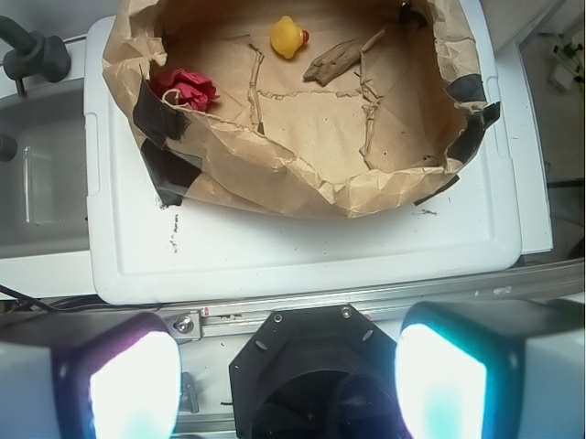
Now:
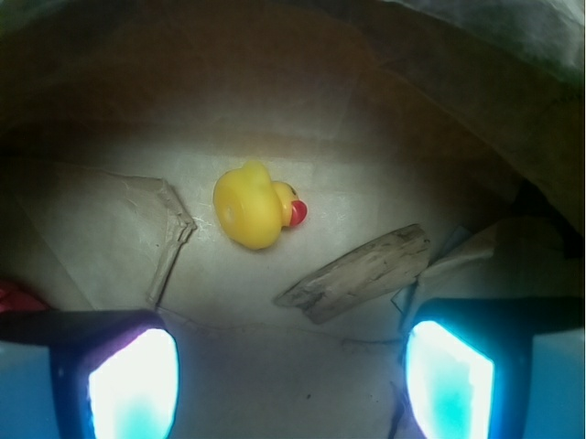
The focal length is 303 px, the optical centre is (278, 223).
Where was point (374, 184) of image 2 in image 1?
[336, 25]
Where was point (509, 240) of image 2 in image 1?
[401, 37]
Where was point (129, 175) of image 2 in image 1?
[232, 40]
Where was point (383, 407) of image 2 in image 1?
[359, 117]
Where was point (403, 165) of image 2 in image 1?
[346, 15]
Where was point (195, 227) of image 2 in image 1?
[264, 56]
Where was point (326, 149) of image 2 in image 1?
[312, 14]
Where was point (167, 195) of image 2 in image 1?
[250, 43]
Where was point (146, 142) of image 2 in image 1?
[237, 24]
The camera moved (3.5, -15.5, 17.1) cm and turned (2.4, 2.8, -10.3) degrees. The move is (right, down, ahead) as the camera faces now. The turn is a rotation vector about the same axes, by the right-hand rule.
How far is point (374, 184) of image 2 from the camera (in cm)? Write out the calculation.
Match in image 1: (336, 25)
Lens distortion: too large to triangulate
Depth ~ 12.9 cm
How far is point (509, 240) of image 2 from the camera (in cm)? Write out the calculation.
Match in image 1: (401, 37)
Lens distortion: too large to triangulate
Depth ~ 12.7 cm
